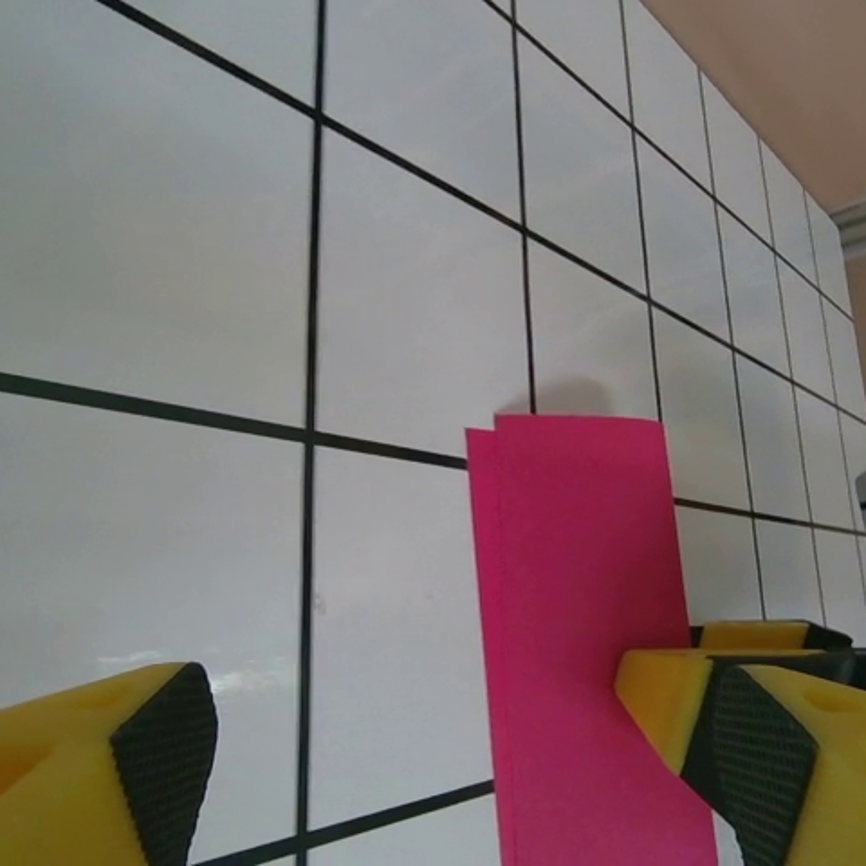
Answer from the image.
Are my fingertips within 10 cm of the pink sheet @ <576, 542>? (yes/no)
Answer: No.
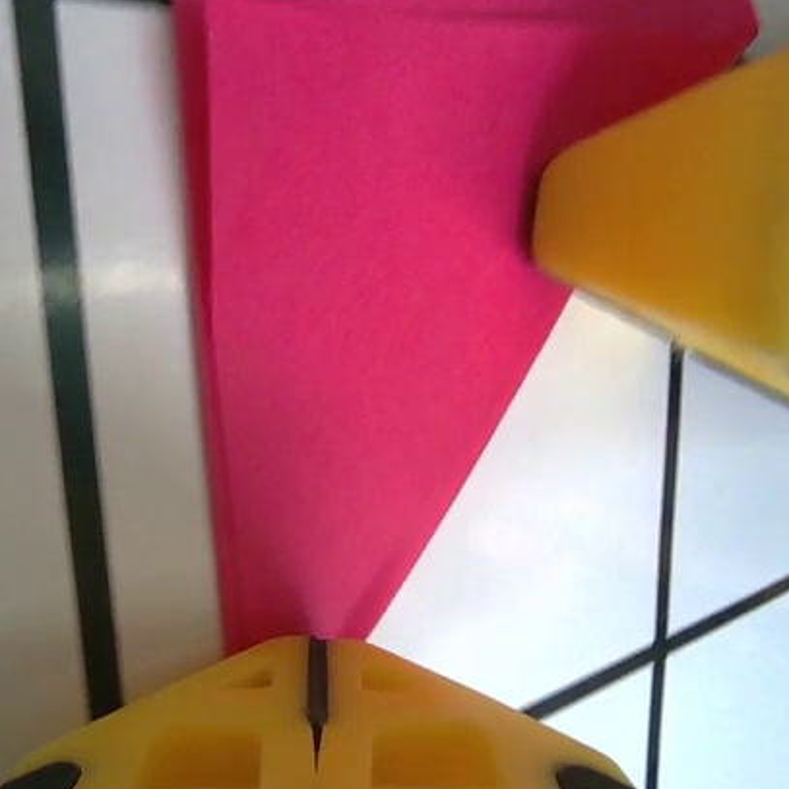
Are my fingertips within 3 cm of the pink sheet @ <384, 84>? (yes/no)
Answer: No.
